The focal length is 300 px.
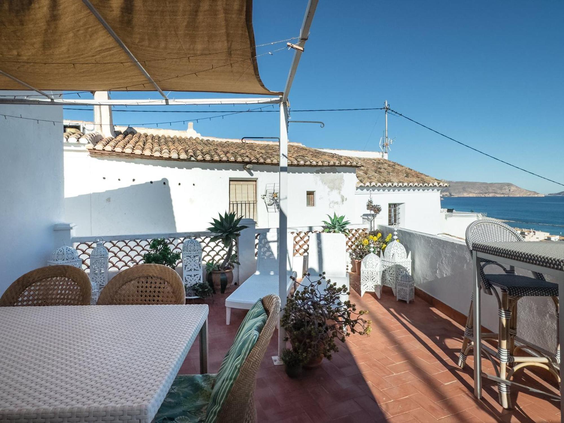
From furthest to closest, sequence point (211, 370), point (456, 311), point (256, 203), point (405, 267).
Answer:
point (256, 203) → point (405, 267) → point (456, 311) → point (211, 370)

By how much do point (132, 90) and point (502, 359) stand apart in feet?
12.5

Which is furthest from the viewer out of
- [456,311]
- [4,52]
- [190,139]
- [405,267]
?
[190,139]

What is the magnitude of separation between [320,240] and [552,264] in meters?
3.26

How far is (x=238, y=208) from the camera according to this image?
9.09 metres

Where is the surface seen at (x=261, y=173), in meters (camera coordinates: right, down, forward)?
(-0.63, -1.16, 9.24)

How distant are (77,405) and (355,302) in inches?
159

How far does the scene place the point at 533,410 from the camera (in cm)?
208

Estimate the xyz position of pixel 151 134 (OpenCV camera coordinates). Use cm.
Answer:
(-465, -273, 1073)

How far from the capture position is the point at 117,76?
2488 millimetres

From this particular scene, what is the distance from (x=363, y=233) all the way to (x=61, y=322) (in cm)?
544

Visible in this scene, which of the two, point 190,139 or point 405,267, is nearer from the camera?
point 405,267

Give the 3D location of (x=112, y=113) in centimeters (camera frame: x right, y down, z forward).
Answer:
(-493, -285, 877)

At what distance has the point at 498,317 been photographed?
236cm

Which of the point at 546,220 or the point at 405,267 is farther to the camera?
the point at 546,220

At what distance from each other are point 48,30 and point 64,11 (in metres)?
0.28

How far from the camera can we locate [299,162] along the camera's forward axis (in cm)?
945

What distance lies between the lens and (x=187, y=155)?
7.93 m

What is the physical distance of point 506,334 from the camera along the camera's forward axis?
6.98ft

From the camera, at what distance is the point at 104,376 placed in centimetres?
105

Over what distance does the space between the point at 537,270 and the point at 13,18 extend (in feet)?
10.0

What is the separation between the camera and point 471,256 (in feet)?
7.64
